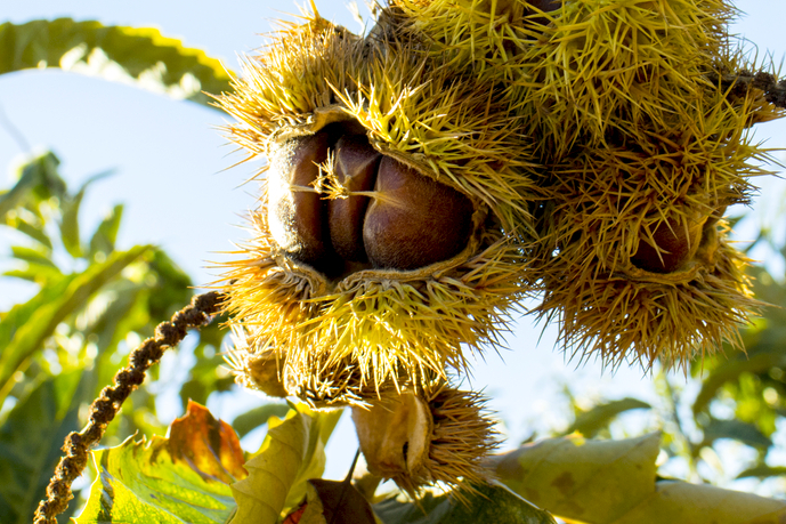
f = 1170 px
I want to know how far the brown chestnut nut at column 298, row 199 is from the camera. [centimeters] Return JSON. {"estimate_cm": 25.3}
Depth to the chestnut cluster, please. [centimeters] Return JSON. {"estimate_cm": 25.6}
The brown chestnut nut at column 298, row 199 to the chestnut cluster at column 361, row 206, how far, in centimeters? Return JSON. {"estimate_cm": 1.3}
Estimate the true distance between pixel column 632, row 327 and the green leaf at column 187, row 514. [centimeters] Return JSON. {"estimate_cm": 11.6}
For the log: distance between pixel column 746, row 86 and pixel column 298, row 169, in centimeters? Return JSON. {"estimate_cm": 10.2}
Give me the range from the camera to pixel column 746, row 86. [centimeters] Return JSON. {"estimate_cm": 26.7}
Depth reading at pixel column 460, row 142, in centimeters? Return JSON. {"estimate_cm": 24.9}
